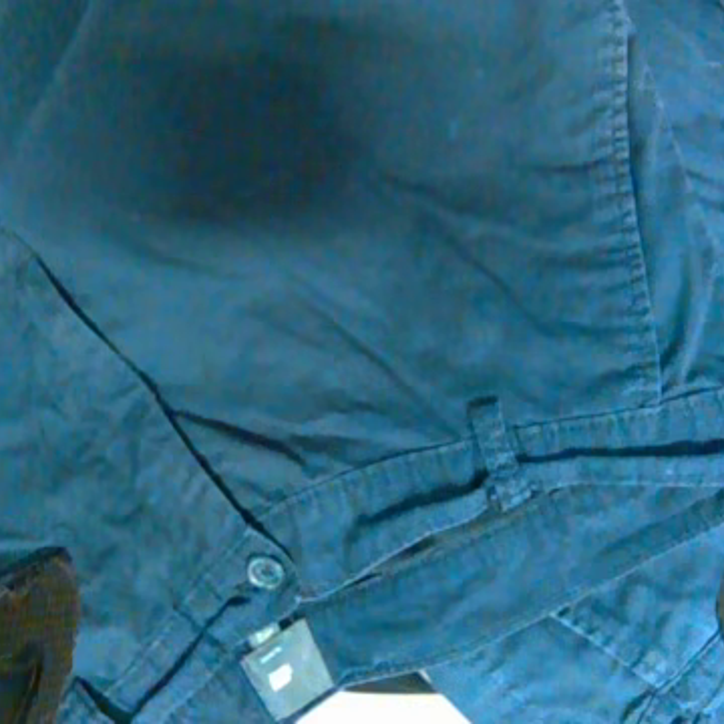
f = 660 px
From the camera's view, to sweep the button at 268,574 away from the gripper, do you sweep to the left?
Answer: yes
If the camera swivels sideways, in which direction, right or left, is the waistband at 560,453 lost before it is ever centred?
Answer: left
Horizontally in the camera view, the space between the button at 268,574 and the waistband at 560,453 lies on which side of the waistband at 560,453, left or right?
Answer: left
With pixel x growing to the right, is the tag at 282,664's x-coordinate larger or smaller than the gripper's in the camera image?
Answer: smaller
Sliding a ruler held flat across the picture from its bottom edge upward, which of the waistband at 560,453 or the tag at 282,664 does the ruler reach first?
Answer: the tag
